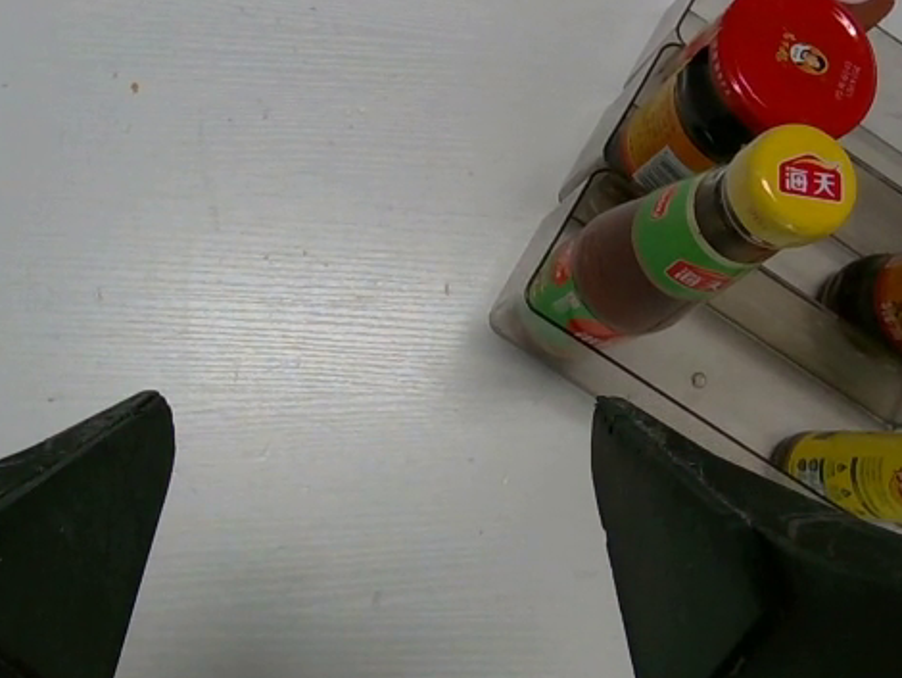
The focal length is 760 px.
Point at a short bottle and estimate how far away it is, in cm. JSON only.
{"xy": [674, 246], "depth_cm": 24.1}
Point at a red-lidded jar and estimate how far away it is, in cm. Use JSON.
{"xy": [785, 58], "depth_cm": 27.6}
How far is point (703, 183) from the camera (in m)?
0.229
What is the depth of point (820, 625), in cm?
6.6
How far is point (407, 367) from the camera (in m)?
0.369
